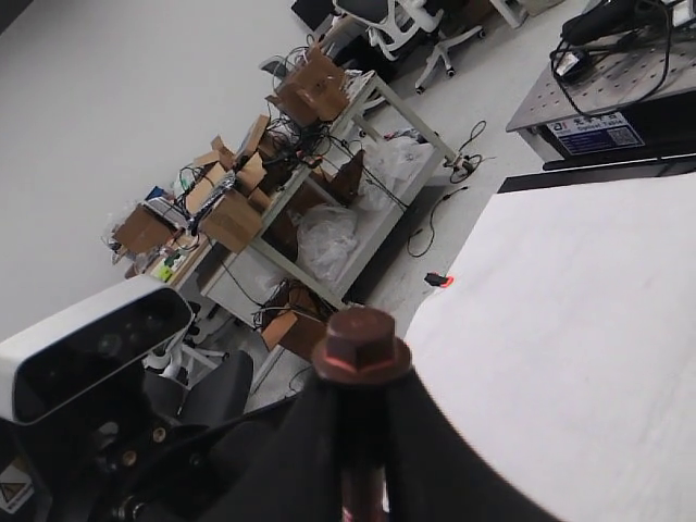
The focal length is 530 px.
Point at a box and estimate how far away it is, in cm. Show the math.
Pixel: (233, 223)
Endpoints: (214, 207), (252, 238)
Span in pixels = √((252 - 214)² + (238 - 207)²) = 49 px
Physical span ≈ 19.3 cm
Distance from the camera = focal length × physical span / span in pixels = 530 × 19.3 / 49 = 208.8 cm
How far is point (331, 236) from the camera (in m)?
2.506
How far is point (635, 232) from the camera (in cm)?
55.5
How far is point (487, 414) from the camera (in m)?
0.555
